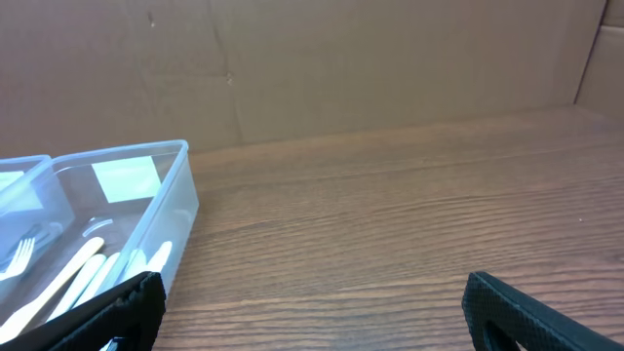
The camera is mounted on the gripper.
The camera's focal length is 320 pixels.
[request] From the wrist camera, does the white knife near (94, 263) show up left or right of the gripper?
a. left
b. right
[reply] a
[request] Measured only along the gripper's pointing direction, how far away from the fingertips is the white plastic fork near (16, 268)?
a. 21.3 centimetres
b. 12.2 centimetres
c. 37.0 centimetres
[reply] a
[request] My fingers vs the white plastic fork near (16, 268): how far apart, left to right?
a. left: 34.3 centimetres
b. right: 34.3 centimetres
[reply] a
